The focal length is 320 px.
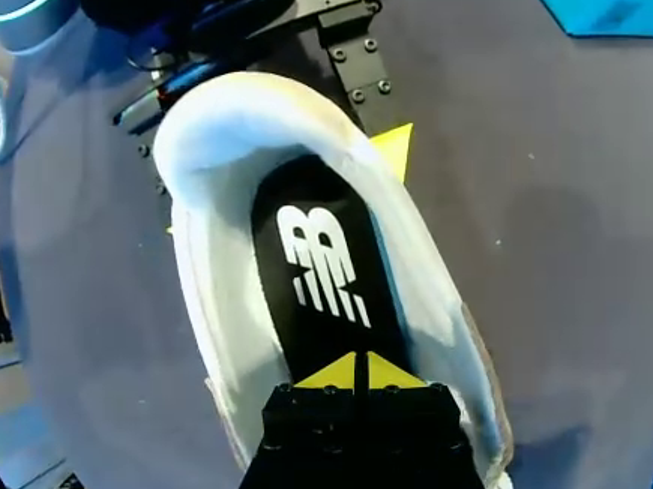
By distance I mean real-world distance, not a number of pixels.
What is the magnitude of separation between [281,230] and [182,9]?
0.101 m

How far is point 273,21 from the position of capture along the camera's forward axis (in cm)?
10.2

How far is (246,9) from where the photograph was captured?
3.87 inches

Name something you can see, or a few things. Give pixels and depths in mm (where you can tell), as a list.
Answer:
- shoe (210, 320)
- black insole (320, 264): 120 mm

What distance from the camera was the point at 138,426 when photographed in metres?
0.194

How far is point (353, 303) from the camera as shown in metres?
0.117

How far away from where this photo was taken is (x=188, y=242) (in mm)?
98

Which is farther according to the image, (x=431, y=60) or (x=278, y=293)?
(x=431, y=60)

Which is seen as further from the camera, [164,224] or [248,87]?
[164,224]

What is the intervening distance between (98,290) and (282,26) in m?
0.223

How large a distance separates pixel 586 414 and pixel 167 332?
1.017 feet

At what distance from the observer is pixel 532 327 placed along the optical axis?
6.33 inches

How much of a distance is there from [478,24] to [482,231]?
15.4 centimetres

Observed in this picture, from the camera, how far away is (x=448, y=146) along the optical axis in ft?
0.558

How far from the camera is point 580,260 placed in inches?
6.18

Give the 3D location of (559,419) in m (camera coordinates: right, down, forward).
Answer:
(0.161, 0.129, 0.155)

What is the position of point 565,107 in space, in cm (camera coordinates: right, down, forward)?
(16.4, -9.7, 15.9)

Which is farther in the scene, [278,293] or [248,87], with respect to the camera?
[278,293]
